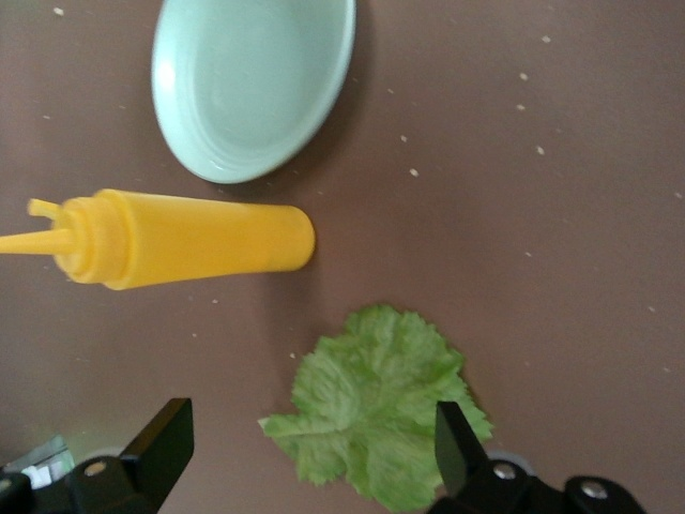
Operator: Starting from the centre of the picture, which direction leads toward the yellow squeeze bottle located at (x=120, y=240), right or left?
Robot: left
Operator: Would it be a mistake to describe the green lettuce leaf as being to the right of the yellow squeeze bottle located at (x=120, y=240) in this photo?
Robot: no
